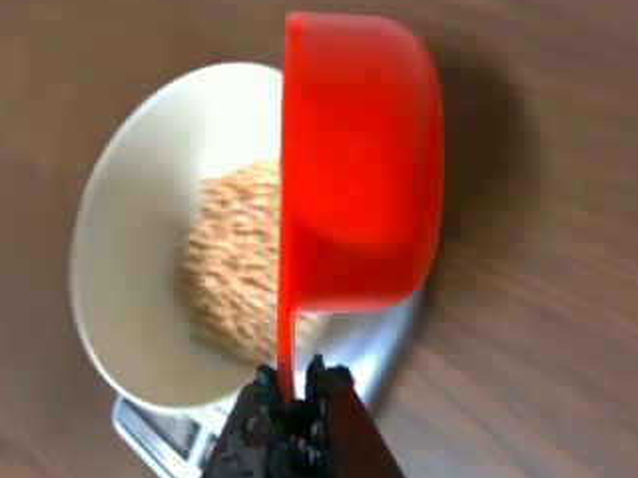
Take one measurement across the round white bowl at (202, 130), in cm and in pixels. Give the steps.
Real span ≈ 16.5 cm
Edge pixels: (150, 407), (189, 75)
Span in pixels = √((189 - 150)² + (407 - 75)²) = 334 px
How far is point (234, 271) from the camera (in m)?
0.36
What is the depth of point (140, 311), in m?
0.36
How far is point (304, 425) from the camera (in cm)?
8.5
